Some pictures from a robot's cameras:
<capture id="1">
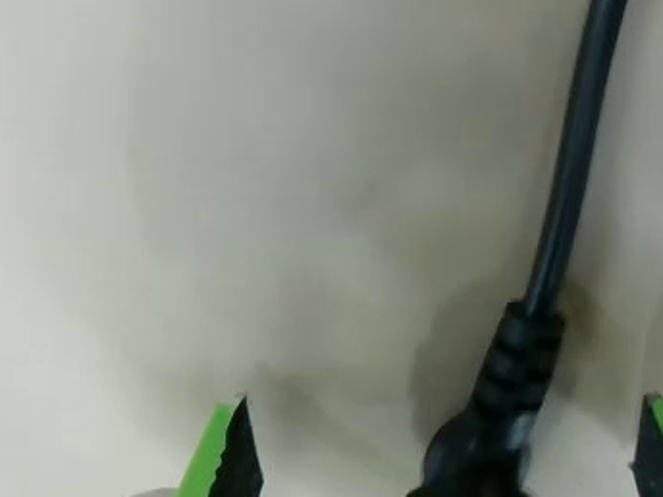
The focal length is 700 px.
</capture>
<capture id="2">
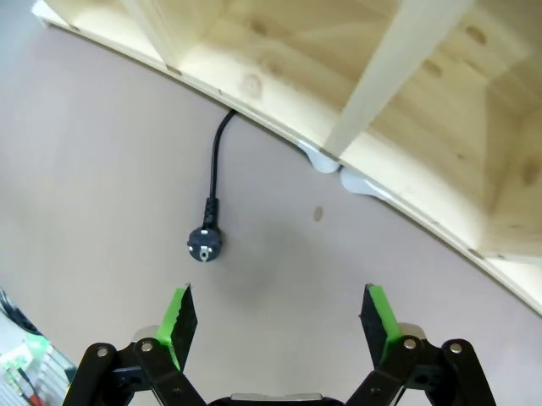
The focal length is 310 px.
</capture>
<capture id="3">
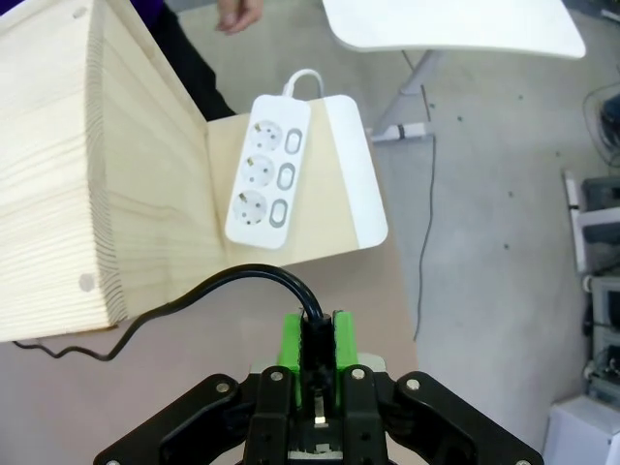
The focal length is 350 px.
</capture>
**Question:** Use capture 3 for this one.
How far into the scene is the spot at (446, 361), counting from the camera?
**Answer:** approx. 54.6 in

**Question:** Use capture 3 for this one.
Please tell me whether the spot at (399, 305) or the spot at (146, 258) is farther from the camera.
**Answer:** the spot at (399, 305)

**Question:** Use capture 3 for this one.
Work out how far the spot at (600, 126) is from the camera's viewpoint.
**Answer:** approx. 58.5 in

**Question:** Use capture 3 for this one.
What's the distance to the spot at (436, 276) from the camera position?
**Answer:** approx. 55.2 in

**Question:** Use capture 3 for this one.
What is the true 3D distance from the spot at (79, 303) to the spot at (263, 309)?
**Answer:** approx. 13.7 in

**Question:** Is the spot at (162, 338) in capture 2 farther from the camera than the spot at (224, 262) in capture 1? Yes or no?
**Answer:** no

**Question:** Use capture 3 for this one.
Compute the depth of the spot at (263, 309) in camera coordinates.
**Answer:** approx. 18.3 in

